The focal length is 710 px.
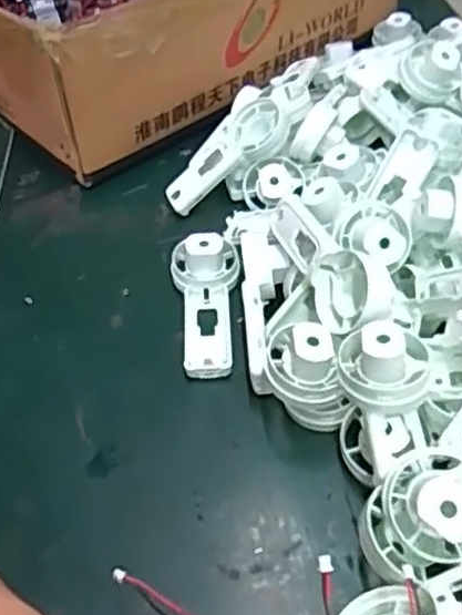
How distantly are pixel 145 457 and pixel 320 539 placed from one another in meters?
0.09

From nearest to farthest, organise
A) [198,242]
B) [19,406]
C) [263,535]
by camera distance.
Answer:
[263,535], [19,406], [198,242]

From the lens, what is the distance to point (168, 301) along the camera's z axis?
41.9 centimetres

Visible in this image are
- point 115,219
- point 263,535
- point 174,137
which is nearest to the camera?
point 263,535

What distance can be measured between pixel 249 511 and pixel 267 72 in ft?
1.15

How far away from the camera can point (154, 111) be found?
0.49 m

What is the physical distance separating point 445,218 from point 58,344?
21.7cm

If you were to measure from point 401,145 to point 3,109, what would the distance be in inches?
12.17

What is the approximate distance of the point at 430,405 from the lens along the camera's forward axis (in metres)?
0.32

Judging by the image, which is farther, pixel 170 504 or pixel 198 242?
pixel 198 242

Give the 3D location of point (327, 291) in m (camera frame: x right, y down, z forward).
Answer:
(0.047, -0.009, 0.362)

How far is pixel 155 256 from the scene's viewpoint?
44.4 cm

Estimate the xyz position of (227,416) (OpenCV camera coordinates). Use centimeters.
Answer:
(-0.3, 5.3, 36.9)

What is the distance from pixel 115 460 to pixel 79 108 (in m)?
0.23

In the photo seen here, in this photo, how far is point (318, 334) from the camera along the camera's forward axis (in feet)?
1.11

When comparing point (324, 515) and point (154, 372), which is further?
point (154, 372)

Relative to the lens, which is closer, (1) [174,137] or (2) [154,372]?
(2) [154,372]

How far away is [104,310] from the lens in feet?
1.37

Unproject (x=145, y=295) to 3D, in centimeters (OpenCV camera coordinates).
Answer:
(-5.1, -0.7, 42.3)

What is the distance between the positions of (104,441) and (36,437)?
0.04m

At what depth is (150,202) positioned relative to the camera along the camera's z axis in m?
0.48

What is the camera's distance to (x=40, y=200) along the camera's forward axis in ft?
1.62

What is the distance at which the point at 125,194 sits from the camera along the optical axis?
497 mm
